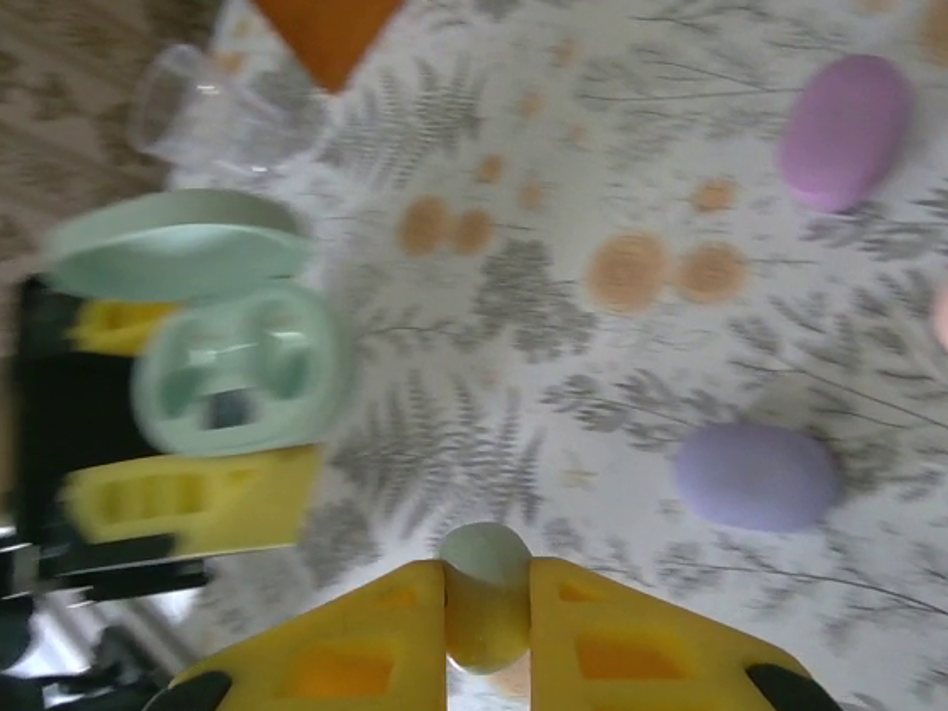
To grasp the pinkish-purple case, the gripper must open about 44 mm.
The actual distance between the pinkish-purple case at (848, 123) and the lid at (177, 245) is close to 246 mm.
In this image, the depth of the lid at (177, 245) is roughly 141 mm.
